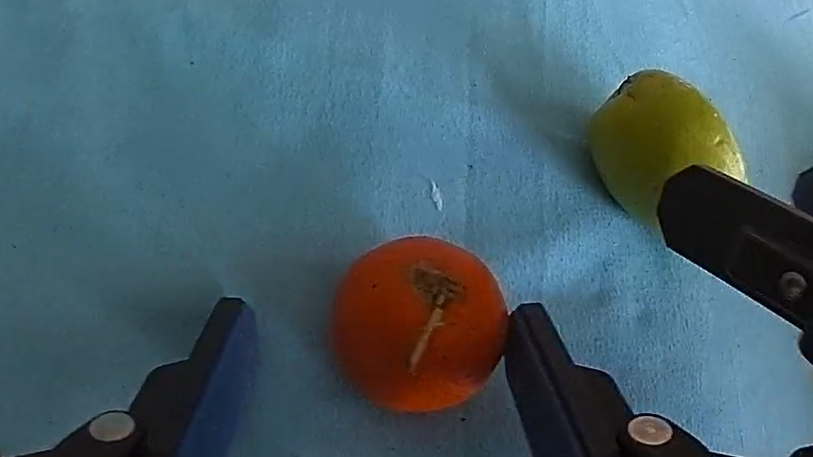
<question>the orange, width
I need it in centimetres. Number only.</question>
<answer>3.4</answer>
<question>what is distance of the green fruit to the camera
I need it in centimetres. Number only.</question>
<answer>14.4</answer>
<question>Which is farther from the spot the photo was taken from, the blue floral cloth or the orange?</question>
<answer>blue floral cloth</answer>
<question>How far from the blue floral cloth located at (9, 55) is the orange located at (415, 311), in centimetres? Number only.</question>
<answer>11.9</answer>
